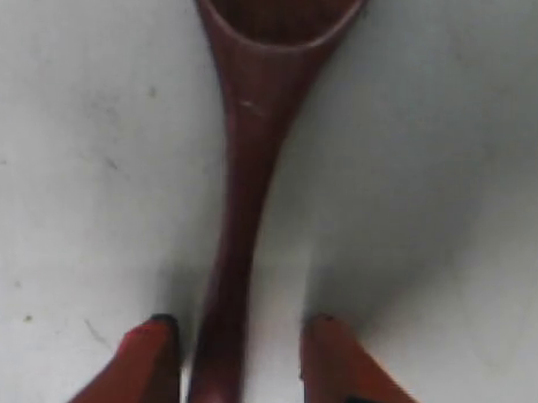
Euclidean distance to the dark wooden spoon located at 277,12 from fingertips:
0.069 m
